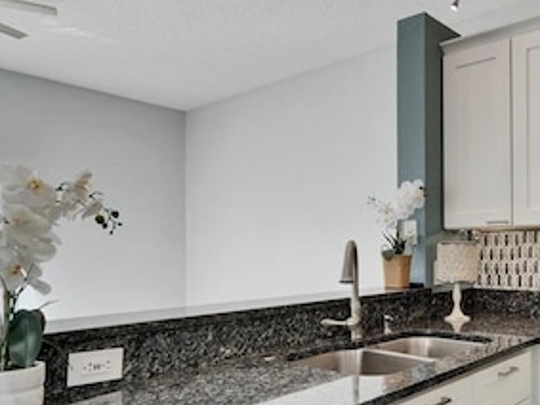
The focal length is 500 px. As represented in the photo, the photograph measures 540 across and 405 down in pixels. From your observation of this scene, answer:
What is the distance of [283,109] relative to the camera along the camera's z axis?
4.52 metres

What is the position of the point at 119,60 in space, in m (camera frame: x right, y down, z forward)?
(-1.05, -1.06, 4.33)

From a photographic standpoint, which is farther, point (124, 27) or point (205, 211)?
point (205, 211)

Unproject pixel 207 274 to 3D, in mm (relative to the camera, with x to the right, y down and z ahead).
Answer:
(-563, 738, 5345)

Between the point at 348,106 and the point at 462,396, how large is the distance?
2.79 metres

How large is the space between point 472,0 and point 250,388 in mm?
2455

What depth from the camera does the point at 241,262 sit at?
193 inches

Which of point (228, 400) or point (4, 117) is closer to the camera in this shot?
point (228, 400)

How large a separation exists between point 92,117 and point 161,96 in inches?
24.3

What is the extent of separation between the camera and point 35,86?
495 cm

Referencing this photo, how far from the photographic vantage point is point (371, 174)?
367 centimetres

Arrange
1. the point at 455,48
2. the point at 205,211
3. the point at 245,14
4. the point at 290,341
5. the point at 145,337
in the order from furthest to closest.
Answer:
1. the point at 205,211
2. the point at 245,14
3. the point at 455,48
4. the point at 290,341
5. the point at 145,337

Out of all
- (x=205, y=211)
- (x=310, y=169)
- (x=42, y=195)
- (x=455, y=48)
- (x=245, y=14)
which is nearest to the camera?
(x=42, y=195)

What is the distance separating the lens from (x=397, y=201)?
2353 millimetres

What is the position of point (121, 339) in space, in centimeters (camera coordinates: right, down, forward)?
(-39, 39, 152)

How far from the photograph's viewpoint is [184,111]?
5.73 meters

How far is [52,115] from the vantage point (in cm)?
501

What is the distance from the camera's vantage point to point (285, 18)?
3285mm

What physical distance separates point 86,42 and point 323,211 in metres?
2.00

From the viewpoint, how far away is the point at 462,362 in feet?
4.83

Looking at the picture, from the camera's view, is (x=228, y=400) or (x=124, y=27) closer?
(x=228, y=400)

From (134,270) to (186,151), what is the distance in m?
1.32

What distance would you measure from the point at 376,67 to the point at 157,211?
9.28 ft
